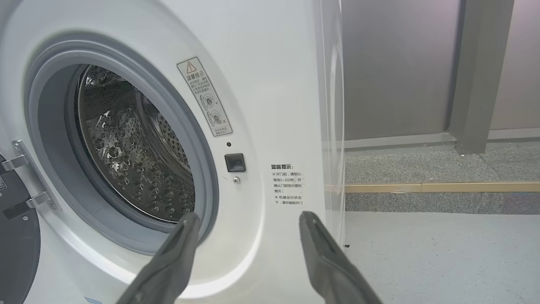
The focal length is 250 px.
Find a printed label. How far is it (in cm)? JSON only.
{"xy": [191, 68], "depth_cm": 25.5}
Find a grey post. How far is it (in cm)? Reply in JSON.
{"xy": [488, 13], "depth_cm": 76.0}
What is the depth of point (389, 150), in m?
1.102
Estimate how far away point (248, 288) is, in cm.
36.6
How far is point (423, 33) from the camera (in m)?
0.907
